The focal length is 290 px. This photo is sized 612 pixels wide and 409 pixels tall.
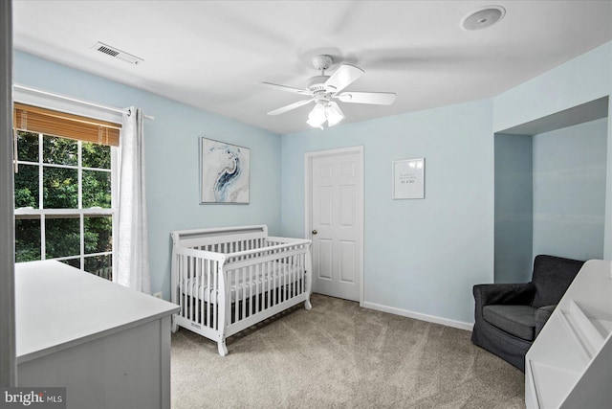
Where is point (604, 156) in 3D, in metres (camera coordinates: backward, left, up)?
(-2.43, -2.52, 0.40)

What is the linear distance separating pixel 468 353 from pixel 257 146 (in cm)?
322

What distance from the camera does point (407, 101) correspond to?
9.45ft

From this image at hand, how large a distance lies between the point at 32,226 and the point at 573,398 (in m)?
3.17

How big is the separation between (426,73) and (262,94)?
1.43m

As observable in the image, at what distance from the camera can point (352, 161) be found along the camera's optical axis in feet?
12.4

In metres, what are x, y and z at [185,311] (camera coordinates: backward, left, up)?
(-2.70, 1.13, -1.01)

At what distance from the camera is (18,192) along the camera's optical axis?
201 centimetres

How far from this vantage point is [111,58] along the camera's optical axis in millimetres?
2078

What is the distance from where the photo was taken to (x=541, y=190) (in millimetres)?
2852

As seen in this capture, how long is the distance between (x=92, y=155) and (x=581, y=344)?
3405 mm

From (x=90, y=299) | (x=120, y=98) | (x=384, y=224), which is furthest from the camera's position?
(x=384, y=224)

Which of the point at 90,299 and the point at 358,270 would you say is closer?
the point at 90,299

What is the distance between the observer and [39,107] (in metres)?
2.04

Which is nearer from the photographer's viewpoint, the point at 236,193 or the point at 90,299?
the point at 90,299

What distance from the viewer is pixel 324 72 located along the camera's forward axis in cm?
219

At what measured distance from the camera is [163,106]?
282cm

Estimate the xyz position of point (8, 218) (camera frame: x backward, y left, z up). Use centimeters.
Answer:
(-43, 45, -2)

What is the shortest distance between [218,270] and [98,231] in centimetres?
107

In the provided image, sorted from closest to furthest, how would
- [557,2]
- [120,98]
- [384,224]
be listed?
[557,2] < [120,98] < [384,224]

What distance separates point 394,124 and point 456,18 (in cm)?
175

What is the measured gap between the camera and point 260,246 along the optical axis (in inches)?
149

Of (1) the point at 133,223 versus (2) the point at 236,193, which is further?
(2) the point at 236,193
